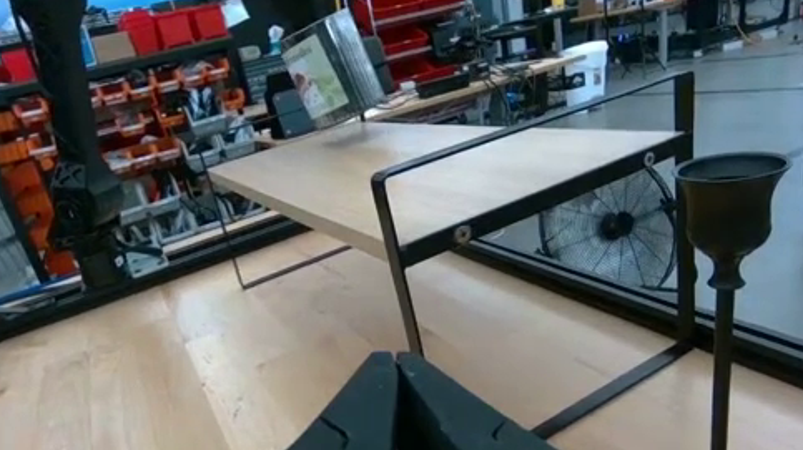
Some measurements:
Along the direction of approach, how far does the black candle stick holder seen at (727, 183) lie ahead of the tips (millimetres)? About 77 millimetres
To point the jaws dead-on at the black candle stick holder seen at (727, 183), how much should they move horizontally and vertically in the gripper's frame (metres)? 0.116 metres right, then 0.024 metres up
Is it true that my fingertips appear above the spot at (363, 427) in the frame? Yes
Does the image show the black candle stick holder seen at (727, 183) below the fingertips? No
